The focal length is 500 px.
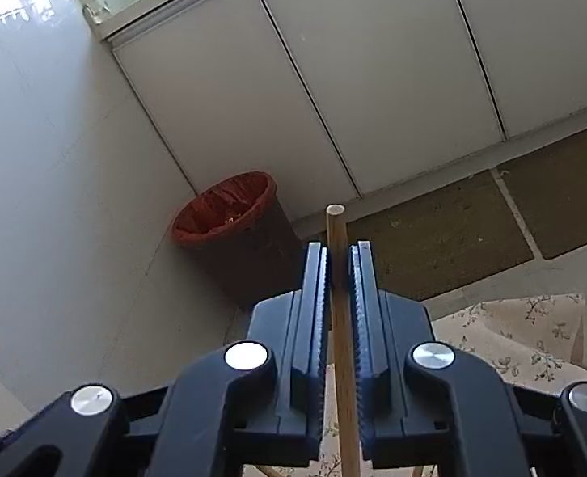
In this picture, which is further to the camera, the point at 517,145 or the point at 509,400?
the point at 517,145

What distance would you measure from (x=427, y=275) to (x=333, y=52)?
21.55 inches

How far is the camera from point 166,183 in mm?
1219

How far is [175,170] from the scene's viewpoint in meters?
1.275

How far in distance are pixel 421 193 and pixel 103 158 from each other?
0.808 m

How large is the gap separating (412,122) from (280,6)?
1.385 feet

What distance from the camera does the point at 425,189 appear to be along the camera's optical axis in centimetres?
129.1

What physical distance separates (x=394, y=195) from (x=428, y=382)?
1260mm

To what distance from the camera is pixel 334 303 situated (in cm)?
12.6

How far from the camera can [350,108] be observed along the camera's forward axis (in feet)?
3.783

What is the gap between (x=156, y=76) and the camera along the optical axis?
1.148 m

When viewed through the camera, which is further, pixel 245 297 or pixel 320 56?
pixel 245 297

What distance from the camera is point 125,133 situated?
3.636 feet

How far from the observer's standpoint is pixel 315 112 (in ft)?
3.833

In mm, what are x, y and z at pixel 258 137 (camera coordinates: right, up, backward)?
(-89, 248, -1224)

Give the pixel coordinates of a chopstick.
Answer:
(343, 353)

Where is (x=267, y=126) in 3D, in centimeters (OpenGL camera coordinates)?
(-6.6, 27.2, -120.1)

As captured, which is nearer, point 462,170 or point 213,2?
point 213,2
